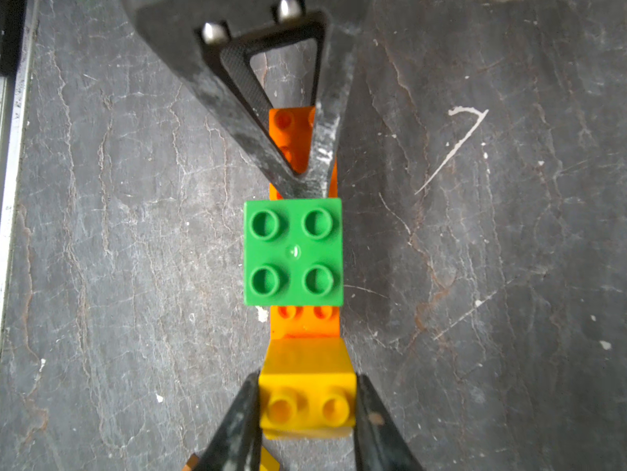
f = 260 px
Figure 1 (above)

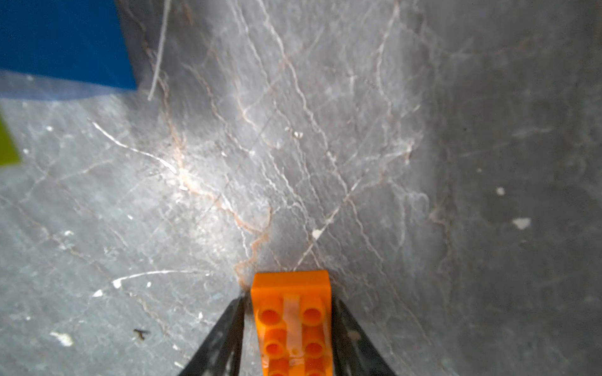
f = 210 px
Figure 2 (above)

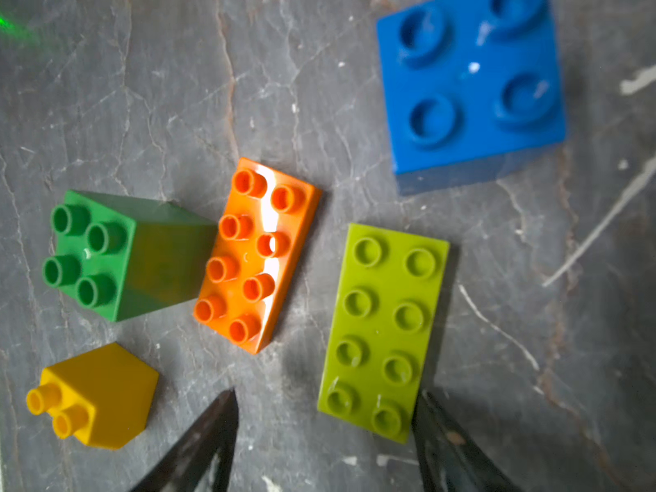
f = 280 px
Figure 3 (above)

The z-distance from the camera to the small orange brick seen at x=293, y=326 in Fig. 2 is 9 cm.
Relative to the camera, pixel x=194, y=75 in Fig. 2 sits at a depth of 7 cm.
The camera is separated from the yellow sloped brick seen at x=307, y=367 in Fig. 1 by 8 cm.
